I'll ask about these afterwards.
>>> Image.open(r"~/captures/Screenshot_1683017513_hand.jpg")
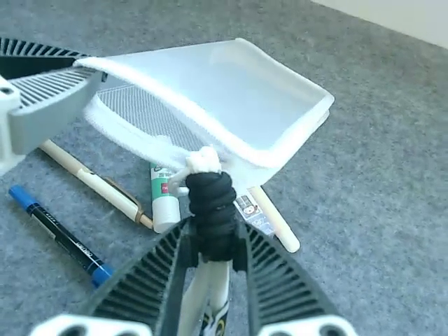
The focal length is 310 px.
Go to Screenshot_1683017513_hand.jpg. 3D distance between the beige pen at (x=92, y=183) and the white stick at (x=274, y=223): 6 inches
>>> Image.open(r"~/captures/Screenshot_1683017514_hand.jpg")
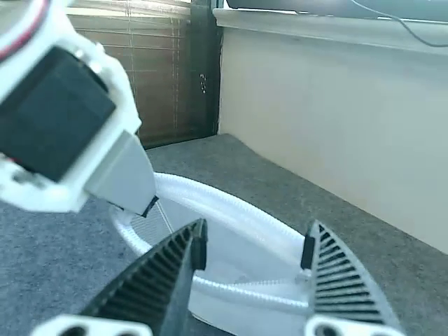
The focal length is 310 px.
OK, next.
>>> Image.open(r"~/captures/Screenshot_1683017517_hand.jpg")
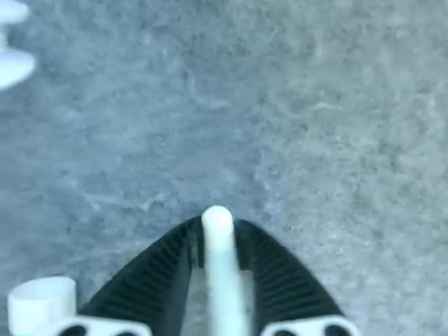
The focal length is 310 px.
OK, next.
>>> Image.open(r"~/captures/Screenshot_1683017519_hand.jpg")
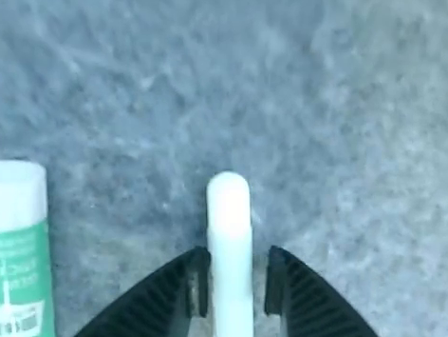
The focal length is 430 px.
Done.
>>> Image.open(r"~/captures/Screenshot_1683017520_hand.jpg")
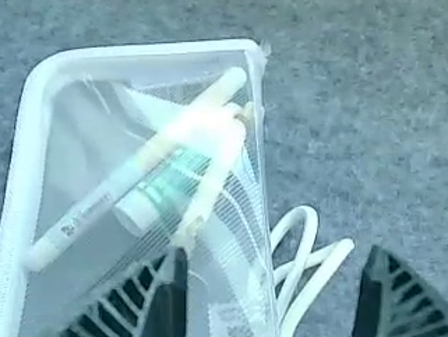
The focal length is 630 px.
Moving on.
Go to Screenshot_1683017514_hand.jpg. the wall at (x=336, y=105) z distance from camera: 18 inches
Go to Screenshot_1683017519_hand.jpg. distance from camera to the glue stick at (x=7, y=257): 4 inches
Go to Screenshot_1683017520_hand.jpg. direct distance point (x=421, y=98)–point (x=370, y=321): 10 inches
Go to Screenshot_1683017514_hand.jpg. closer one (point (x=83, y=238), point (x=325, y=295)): point (x=325, y=295)
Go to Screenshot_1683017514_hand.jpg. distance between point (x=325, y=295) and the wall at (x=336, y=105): 17 inches
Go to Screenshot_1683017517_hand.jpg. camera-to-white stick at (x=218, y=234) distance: 4 inches
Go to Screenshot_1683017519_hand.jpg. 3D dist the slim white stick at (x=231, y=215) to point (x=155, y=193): 1 inch
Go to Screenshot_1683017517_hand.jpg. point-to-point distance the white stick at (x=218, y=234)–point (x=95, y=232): 2 inches
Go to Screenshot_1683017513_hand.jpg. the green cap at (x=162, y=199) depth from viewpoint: 9 inches
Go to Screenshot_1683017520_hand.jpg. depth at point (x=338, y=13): 15 inches
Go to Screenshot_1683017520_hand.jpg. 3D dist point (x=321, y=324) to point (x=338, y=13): 8 inches
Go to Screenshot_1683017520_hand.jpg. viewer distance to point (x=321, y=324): 11 inches
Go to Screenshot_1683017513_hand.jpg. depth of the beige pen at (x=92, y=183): 10 inches
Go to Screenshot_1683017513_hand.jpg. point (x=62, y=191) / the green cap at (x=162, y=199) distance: 3 inches
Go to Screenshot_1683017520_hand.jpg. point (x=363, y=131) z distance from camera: 13 inches
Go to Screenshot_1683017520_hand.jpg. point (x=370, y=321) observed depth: 5 inches
